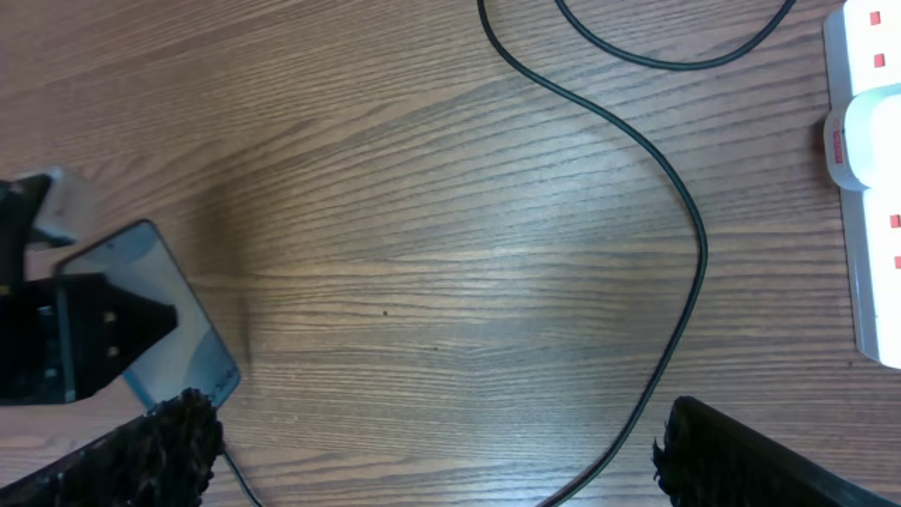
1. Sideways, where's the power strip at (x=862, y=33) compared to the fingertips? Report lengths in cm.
22.0 to the right
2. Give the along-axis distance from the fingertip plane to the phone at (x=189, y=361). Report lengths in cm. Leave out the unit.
19.7
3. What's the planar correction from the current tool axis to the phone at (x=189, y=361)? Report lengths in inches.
7.5 to the left, 5.6 down
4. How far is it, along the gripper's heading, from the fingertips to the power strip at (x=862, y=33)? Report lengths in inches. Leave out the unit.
7.8
